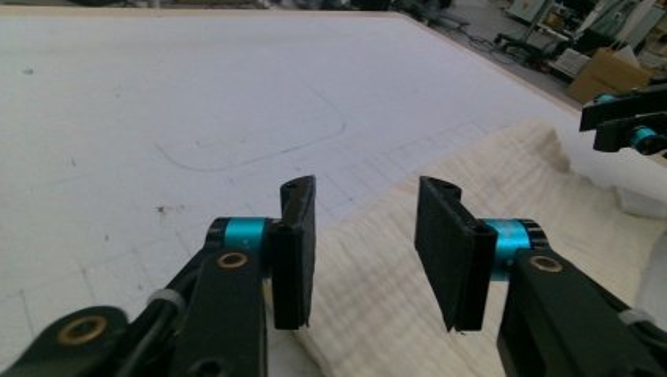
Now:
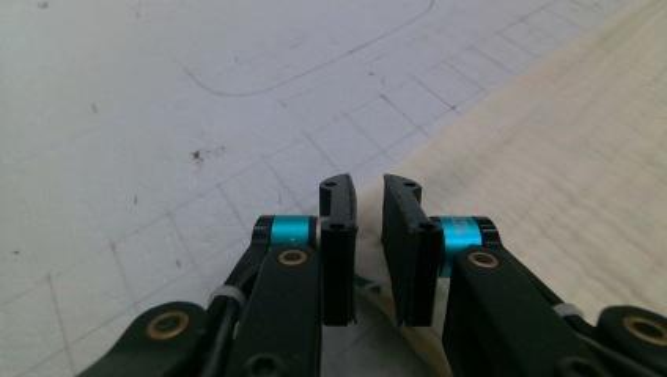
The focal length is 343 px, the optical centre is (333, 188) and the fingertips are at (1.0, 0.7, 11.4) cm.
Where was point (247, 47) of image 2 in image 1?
[207, 136]
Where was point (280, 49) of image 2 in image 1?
[233, 141]
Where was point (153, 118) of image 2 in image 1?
[126, 177]
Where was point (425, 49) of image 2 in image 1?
[336, 157]
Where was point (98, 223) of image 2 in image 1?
[71, 253]
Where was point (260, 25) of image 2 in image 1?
[218, 121]
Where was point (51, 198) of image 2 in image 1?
[27, 229]
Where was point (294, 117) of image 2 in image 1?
[239, 191]
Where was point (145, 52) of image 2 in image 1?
[122, 126]
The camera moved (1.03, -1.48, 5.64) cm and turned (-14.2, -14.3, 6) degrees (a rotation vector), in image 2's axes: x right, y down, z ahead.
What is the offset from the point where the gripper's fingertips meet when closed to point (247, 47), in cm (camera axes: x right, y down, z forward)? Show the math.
In image 1: (207, 136)
Lens distortion: small
Without the rotation = (207, 136) rotated by (14.2, 14.3, -6) degrees = (284, 59)
Parallax in x = 284 - 247 = 37 px
Pixels from centre = 284 - 333 = -49 px
Depth = (focal length * move right - pixels from centre * move ahead) / parallax = (343 * 1.03 - (-49) * 5.64) / 37 = (353.29 - (-276.36)) / 37 = 629.65 / 37 = 17.0 cm
Right of the camera = (x - centre x) * depth / focal length = (247 - 333) * 17.0 / 343 = -4.3 cm
Down from the camera = (y - centre y) * depth / focal length = (47 - 188) * 17.0 / 343 = -7.0 cm
Offset = (right, down, depth) - fingertips = (-4.3, -7.0, 17.0) - (1.0, 0.7, 11.4) = (-5.3, -7.7, 5.6) cm
Between the fingers? no
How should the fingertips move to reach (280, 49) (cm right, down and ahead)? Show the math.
In image 1: (233, 141)
Lens distortion: small
Without the rotation = (233, 141) rotated by (14.2, 14.3, -6) degrees = (309, 60)
Parallax in x = 309 - 280 = 29 px
Pixels from centre = 309 - 333 = -24 px
Depth = (focal length * move right - pixels from centre * move ahead) / parallax = (343 * 1.03 - (-24) * 5.64) / 29 = (353.29 - (-135.36)) / 29 = 488.65 / 29 = 16.8 cm
Right of the camera = (x - centre x) * depth / focal length = (280 - 333) * 16.8 / 343 = -2.6 cm
Down from the camera = (y - centre y) * depth / focal length = (49 - 188) * 16.8 / 343 = -6.8 cm
Offset = (right, down, depth) - fingertips = (-2.6, -6.8, 16.8) - (1.0, 0.7, 11.4) = (-3.6, -7.5, 5.4) cm
Between the fingers? no
